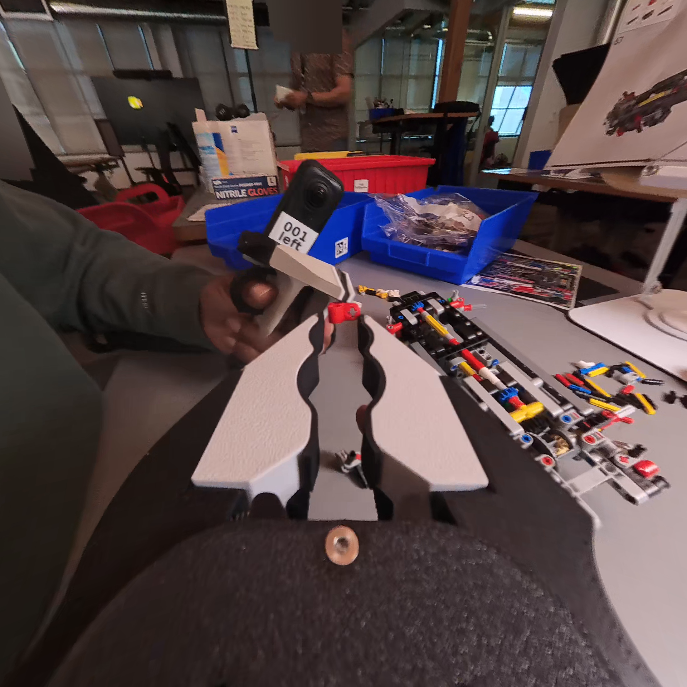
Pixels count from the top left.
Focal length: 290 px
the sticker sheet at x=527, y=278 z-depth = 48.3 centimetres
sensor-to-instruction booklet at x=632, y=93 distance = 34.3 centimetres
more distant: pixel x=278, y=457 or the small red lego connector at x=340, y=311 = the small red lego connector at x=340, y=311
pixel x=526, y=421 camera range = 19.9 centimetres
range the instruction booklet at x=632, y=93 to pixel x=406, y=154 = 425.0 centimetres
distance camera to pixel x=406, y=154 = 390.4 centimetres
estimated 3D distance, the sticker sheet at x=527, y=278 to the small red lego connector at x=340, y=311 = 46.9 centimetres
